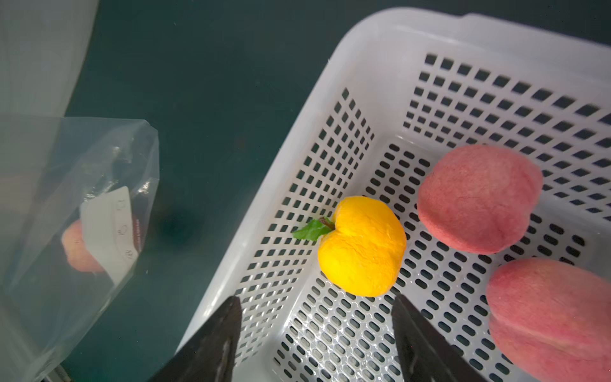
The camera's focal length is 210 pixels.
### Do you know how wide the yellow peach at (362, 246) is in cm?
6.0 centimetres.

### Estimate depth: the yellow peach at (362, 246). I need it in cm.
15.5 centimetres.

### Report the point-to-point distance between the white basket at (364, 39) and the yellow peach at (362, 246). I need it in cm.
12.9 centimetres.

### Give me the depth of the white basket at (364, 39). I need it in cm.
13.6 centimetres.

